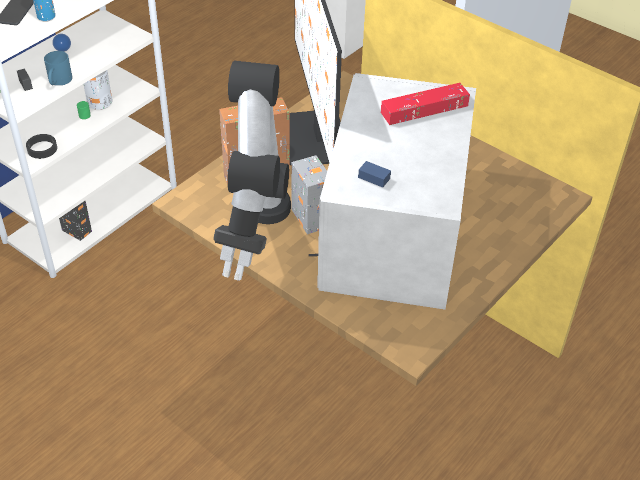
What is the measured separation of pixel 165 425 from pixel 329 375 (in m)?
0.52

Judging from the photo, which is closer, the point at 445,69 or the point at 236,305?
the point at 445,69

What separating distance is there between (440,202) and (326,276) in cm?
32.8

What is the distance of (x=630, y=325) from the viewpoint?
3169mm

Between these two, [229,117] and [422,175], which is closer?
[422,175]

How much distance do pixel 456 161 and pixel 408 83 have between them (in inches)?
11.74

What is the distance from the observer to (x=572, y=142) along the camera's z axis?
8.379 ft

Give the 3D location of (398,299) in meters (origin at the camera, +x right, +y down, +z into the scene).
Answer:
(0.179, 0.135, 2.202)

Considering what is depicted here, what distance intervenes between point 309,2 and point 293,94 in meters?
1.63

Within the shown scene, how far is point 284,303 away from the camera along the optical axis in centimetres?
320.8

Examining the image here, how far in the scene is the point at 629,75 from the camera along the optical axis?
4.15 meters

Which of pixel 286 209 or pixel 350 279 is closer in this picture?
pixel 350 279

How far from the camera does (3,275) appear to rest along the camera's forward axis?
3272mm

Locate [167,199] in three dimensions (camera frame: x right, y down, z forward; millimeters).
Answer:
(-384, -102, 2436)

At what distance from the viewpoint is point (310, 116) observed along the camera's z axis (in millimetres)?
2667

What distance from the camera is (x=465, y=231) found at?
2.38m

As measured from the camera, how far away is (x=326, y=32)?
7.165 ft
